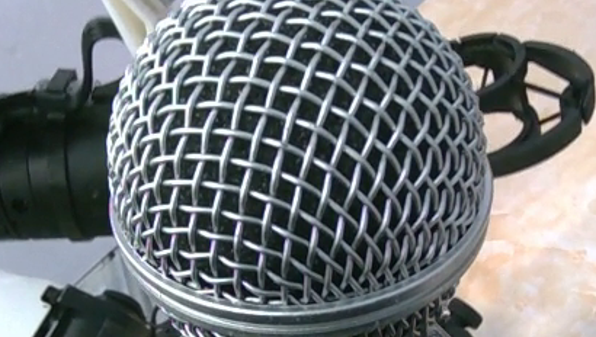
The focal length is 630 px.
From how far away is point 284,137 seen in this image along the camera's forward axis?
2.86 inches

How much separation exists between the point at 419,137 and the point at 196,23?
30 mm

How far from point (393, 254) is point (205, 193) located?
2.3 centimetres

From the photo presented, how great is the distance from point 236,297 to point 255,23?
3.3 centimetres

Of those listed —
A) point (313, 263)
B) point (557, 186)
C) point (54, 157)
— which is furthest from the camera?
point (557, 186)

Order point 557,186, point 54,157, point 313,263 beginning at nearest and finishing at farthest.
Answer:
point 313,263
point 54,157
point 557,186

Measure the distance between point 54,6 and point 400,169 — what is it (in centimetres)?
66.0

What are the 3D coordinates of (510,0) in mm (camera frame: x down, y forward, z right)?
(-166, 635, 213)

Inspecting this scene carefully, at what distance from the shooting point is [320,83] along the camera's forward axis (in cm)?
7.4

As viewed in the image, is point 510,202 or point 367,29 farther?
point 510,202

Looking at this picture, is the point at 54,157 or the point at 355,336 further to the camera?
the point at 54,157

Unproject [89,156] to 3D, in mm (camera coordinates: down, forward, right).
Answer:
(-4, 225, -72)

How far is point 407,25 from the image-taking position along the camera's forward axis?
0.264 ft

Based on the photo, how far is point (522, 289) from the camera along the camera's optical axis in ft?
1.333

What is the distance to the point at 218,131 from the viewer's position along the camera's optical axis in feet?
0.243

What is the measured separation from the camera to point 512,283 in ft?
1.359

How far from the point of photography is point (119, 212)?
0.083 m

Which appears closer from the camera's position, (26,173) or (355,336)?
(355,336)

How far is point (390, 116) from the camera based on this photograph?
74 mm

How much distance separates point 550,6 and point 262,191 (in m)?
0.590

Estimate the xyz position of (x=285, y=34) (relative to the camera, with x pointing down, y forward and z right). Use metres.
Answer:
(-0.016, 0.077, -0.001)

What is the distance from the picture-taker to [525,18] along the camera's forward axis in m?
0.601

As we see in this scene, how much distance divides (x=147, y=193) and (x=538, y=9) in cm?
59.5
